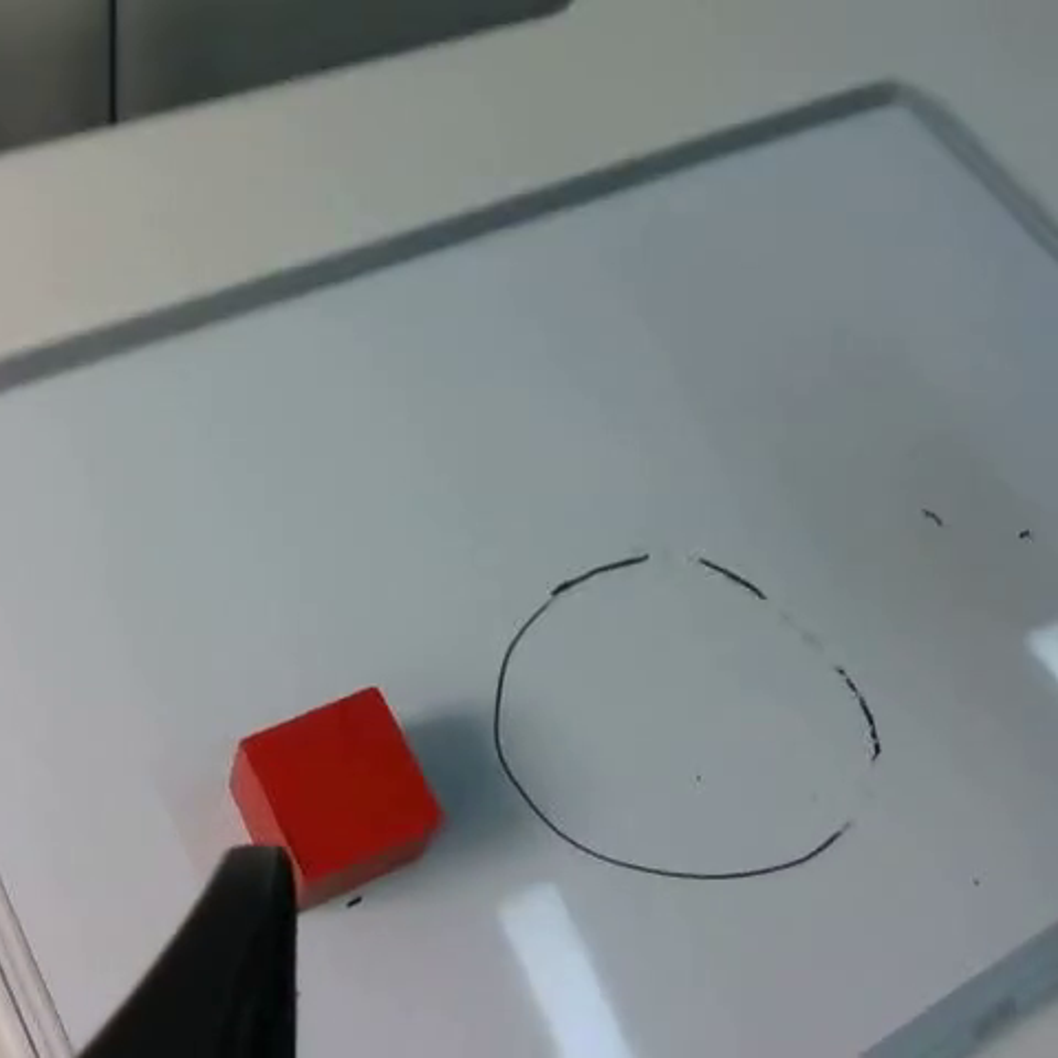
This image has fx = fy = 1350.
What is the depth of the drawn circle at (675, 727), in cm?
46.8
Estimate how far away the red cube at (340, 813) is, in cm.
42.2
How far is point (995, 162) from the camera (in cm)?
66.9
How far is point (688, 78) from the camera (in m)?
0.665
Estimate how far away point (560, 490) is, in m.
0.530
